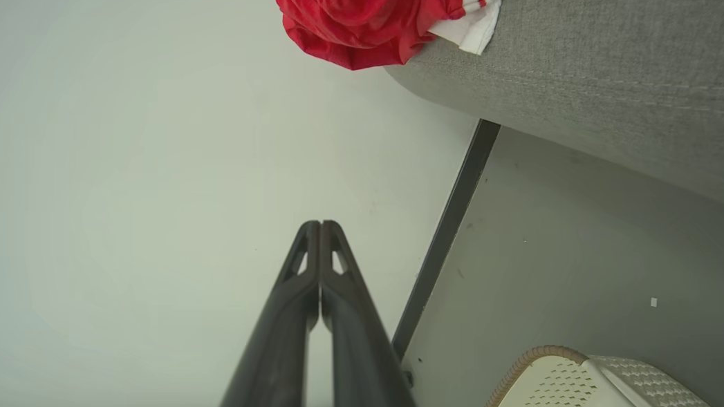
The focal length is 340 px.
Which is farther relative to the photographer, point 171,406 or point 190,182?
point 171,406

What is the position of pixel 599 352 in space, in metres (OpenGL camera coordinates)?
(0.317, -0.200, -0.462)

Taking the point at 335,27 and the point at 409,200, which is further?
the point at 409,200

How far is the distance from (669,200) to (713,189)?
0.301m

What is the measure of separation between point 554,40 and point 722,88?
0.077m

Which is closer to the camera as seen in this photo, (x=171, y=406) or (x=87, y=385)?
(x=87, y=385)

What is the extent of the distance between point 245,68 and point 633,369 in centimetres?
60.7

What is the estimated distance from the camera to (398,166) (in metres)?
0.643

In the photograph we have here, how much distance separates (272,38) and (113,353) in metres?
0.697

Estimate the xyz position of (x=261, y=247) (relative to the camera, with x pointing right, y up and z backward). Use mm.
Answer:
(-191, -84, -643)

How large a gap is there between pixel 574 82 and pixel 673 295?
1.203 ft

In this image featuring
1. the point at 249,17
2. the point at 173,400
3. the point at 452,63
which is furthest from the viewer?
the point at 173,400

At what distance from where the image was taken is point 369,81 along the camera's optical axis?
0.557 metres

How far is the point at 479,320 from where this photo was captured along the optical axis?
2.186 feet

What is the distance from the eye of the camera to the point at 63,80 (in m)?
0.439

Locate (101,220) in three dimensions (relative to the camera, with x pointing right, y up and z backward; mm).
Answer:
(-434, -28, -537)

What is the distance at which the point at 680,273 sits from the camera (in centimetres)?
39.4

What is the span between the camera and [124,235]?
1.834 ft

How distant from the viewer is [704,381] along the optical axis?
36.0 centimetres

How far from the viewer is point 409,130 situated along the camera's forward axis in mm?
615

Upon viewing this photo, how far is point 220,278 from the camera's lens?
2.131ft

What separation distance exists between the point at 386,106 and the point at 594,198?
33.3 centimetres

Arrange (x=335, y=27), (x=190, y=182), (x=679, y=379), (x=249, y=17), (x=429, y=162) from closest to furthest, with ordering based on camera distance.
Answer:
(x=335, y=27) < (x=679, y=379) < (x=249, y=17) < (x=190, y=182) < (x=429, y=162)
